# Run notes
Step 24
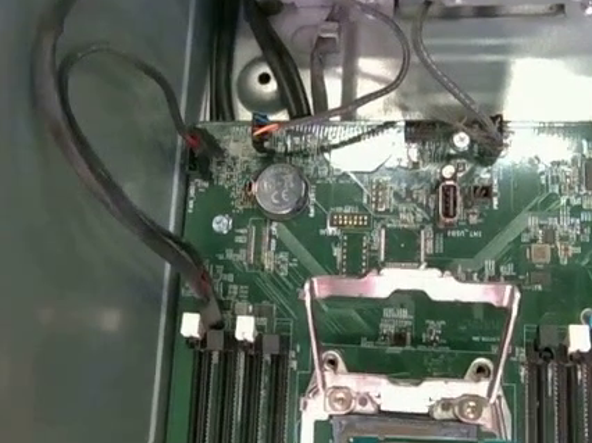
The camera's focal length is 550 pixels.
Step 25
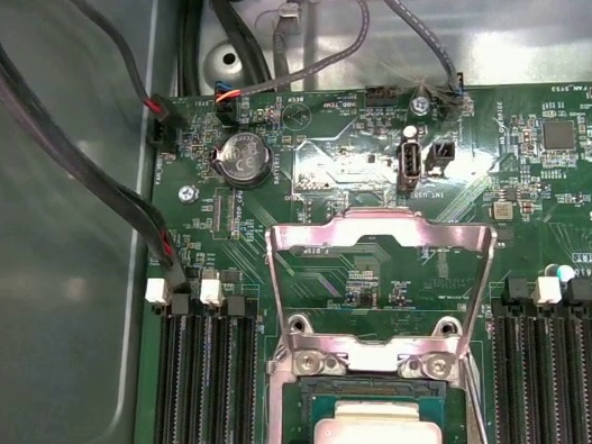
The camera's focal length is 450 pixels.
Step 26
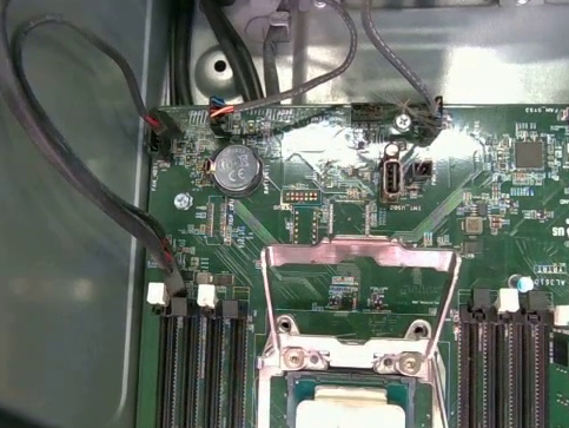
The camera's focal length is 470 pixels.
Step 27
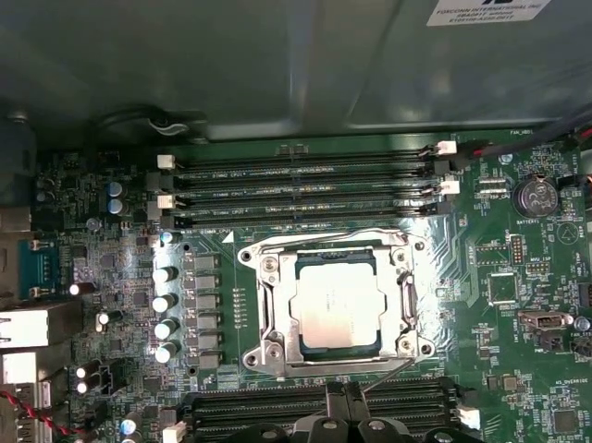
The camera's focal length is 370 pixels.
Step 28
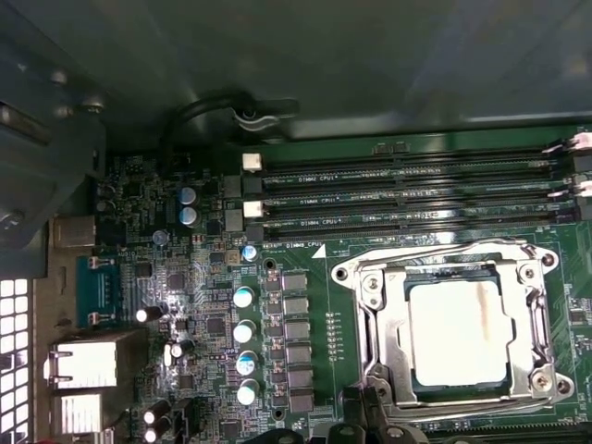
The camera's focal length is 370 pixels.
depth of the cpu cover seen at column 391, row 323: 15.9cm
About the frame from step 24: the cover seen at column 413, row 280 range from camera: 15.5cm
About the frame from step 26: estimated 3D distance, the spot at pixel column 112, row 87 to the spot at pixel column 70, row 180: 6.9cm
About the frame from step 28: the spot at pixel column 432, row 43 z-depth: 10.7cm
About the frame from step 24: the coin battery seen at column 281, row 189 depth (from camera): 21.7cm
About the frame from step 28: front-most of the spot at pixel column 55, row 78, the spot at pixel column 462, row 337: the spot at pixel column 55, row 78
